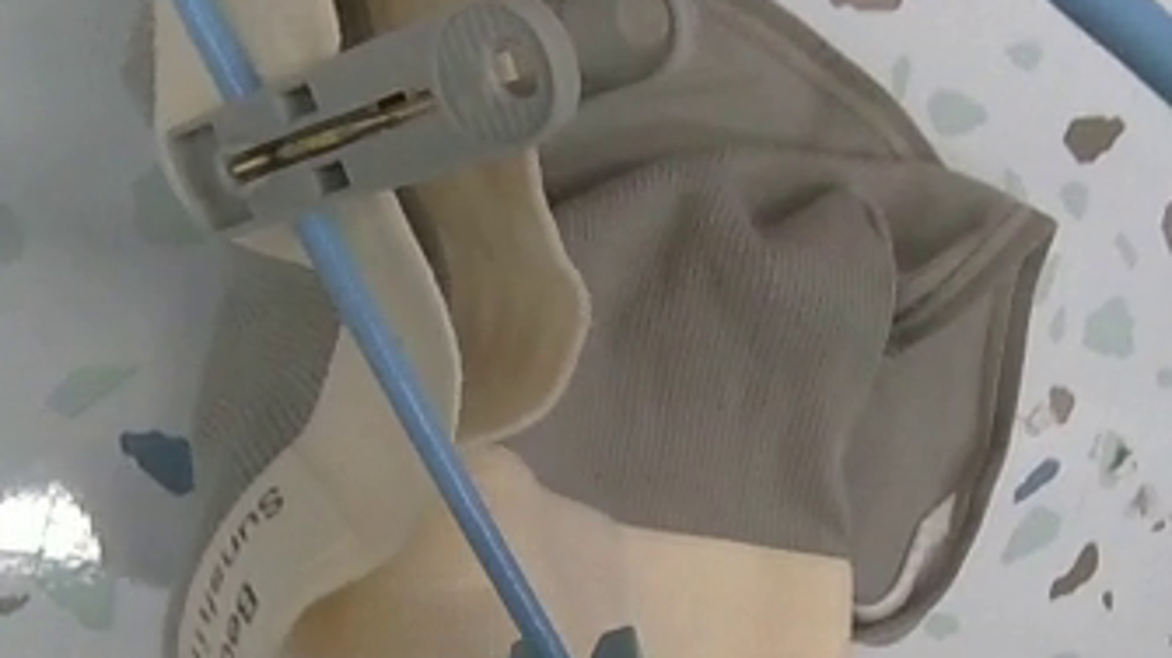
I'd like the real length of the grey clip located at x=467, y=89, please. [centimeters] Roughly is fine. 6 cm or so.
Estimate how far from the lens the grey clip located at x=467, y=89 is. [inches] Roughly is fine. Roughly 6 in from the viewpoint.
